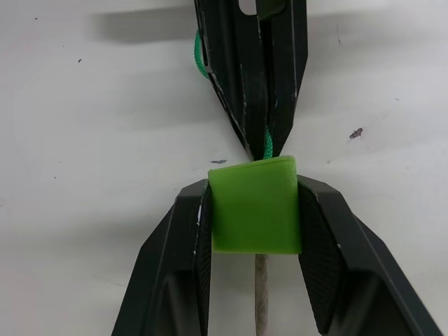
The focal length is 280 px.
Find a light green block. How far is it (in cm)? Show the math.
Position in the image: (255, 203)
Edges: (252, 163), (257, 253)
Size in pixels = √((257 - 252)² + (253 - 163)²) = 90 px
Actual size ≈ 2.8 cm
Depth = focal length · actual size / size in pixels = 280 · 2.8 / 90 = 8.7 cm
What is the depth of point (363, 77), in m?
0.118
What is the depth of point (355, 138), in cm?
11.3
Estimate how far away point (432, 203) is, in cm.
11.0
